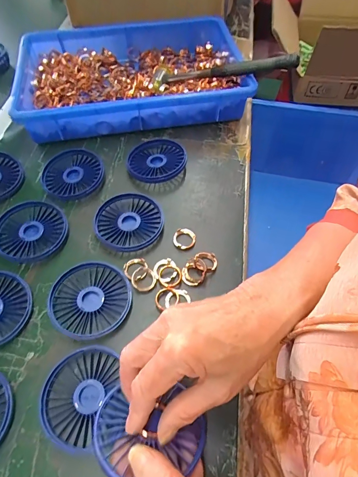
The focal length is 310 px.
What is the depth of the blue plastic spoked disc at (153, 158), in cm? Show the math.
Edge pixels: (127, 161), (186, 161)
True size parallel to the image plane ≈ 8.9 cm
Size in the image = 186 - 127 = 59 px
Depth = focal length · true size / size in the image = 310 · 8.9 / 59 = 46.8 cm
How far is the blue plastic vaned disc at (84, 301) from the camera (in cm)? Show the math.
Edge pixels: (47, 302), (132, 302)
True size parallel to the image plane ≈ 9.4 cm
Size in the image = 132 - 47 = 85 px
Depth = focal length · true size / size in the image = 310 · 9.4 / 85 = 34.3 cm
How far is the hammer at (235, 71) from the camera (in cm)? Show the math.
Edge pixels: (152, 79), (299, 58)
True size parallel to the image plane ≈ 23.7 cm
Size in the image = √((299 - 152)² + (79 - 58)²) = 148 px
Depth = focal length · true size / size in the image = 310 · 23.7 / 148 = 49.6 cm
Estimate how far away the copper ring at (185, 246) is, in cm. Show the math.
Edge pixels: (172, 239), (196, 239)
True size parallel to the image plane ≈ 2.9 cm
Size in the image = 196 - 172 = 24 px
Depth = focal length · true size / size in the image = 310 · 2.9 / 24 = 37.5 cm
